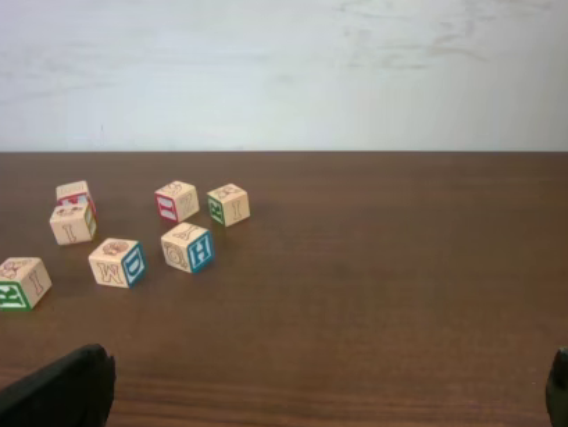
estimated 3D distance, the surface at (153, 56) to the surface at (463, 324) = 0.501 metres.
nearest to cam (the surface at (463, 324)|the surface at (252, 260)) = The surface at (463, 324).
sensor-to-surface at (150, 50) distance = 0.599 metres.
the surface at (479, 330) camera distance = 0.323 metres.
far object the surface at (153, 56) vs the surface at (221, 238) = The surface at (153, 56).
the surface at (547, 9) depth from viewpoint = 0.501 metres.
